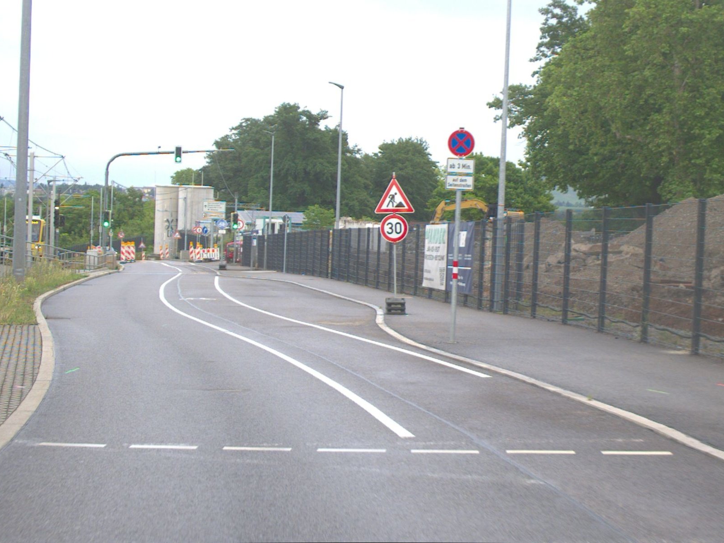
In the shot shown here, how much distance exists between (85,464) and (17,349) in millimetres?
10300

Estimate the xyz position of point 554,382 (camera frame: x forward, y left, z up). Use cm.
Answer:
(1651, -204, -118)

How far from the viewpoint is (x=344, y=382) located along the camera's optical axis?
17.0m

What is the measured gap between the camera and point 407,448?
1163cm

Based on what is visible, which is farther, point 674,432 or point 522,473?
point 674,432

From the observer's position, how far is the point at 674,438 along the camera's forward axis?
39.7 feet

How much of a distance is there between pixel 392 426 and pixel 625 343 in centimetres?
1076

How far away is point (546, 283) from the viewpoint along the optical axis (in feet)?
101

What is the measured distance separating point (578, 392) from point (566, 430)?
9.02 feet

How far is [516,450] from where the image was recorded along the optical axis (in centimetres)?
1143

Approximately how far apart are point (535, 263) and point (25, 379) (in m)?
17.0

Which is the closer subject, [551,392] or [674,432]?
[674,432]

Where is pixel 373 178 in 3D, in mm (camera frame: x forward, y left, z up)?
(33050, -260, 1978)

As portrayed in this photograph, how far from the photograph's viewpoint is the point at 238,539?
8055mm

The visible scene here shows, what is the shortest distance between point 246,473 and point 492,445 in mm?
2438

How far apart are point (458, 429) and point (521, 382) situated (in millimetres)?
4320

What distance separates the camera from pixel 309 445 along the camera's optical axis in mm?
11769

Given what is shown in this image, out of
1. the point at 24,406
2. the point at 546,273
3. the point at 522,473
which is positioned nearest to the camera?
the point at 522,473

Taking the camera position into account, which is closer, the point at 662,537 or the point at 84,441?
the point at 662,537

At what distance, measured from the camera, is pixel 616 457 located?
11.2 meters

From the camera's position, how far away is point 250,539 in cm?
801

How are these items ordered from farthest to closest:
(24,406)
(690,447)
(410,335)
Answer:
(410,335) > (24,406) > (690,447)

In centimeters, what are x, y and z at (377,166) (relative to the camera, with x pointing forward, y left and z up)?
(3280, -33, 221)
